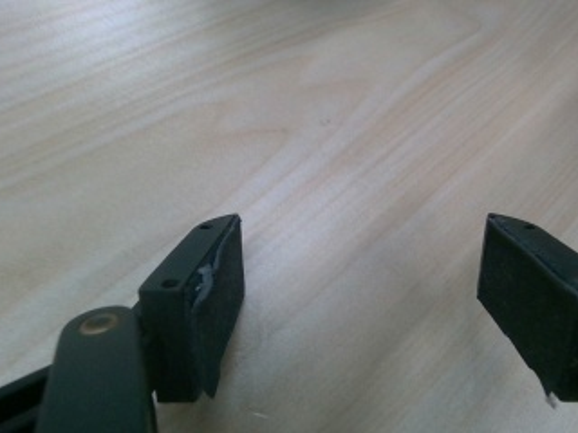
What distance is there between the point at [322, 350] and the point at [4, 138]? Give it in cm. They're about 11.0 centimetres apart.
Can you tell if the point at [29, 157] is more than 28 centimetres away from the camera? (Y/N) N
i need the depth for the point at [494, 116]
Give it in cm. About 15.0 centimetres.
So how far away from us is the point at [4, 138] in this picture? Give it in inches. Roughly 4.8 inches.
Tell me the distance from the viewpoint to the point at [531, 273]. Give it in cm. The depth is 6.7 centimetres.
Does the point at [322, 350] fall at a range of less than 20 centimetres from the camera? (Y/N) Y
